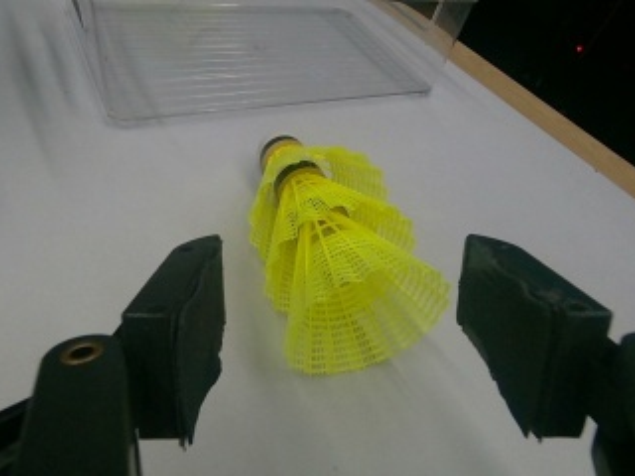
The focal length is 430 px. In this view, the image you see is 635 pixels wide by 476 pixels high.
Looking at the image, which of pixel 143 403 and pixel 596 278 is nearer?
pixel 143 403

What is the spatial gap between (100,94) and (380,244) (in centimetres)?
20.7

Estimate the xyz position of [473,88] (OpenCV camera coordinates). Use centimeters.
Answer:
(13.9, -13.4, 38.7)

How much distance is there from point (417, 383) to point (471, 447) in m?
0.031

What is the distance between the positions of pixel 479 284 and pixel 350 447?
0.330 ft

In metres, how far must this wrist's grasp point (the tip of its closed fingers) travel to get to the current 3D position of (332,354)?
0.082

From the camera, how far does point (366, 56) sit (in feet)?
1.238

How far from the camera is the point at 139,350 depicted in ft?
0.213

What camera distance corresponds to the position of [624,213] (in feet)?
1.024

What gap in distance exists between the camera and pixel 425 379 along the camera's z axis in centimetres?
18.8

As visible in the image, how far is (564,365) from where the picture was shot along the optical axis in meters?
0.070

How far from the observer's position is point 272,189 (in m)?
0.197

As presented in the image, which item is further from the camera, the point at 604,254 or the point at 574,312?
the point at 604,254

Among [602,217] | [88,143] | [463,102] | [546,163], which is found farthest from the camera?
[463,102]

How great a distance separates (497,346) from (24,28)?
13.88 inches

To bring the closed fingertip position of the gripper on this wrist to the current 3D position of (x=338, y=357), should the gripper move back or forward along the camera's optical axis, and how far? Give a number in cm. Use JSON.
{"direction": "forward", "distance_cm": 7.0}

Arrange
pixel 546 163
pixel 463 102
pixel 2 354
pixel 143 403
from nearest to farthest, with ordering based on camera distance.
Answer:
pixel 143 403 < pixel 2 354 < pixel 546 163 < pixel 463 102

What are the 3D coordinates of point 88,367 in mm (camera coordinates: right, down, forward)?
(-32, 18, 60)

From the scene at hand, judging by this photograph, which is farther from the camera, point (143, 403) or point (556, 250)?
point (556, 250)

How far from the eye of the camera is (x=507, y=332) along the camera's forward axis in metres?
0.082

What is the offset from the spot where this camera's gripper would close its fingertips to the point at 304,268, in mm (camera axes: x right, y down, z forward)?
(-10, 5, 51)

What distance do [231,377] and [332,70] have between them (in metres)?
0.266

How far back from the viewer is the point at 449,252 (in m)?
0.243

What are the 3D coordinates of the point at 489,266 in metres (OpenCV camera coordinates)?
(0.035, 0.006, 0.088)

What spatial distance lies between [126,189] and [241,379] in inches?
4.59

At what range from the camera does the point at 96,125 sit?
243 millimetres

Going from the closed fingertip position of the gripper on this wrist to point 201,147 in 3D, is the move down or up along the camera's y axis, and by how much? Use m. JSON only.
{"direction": "up", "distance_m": 0.060}
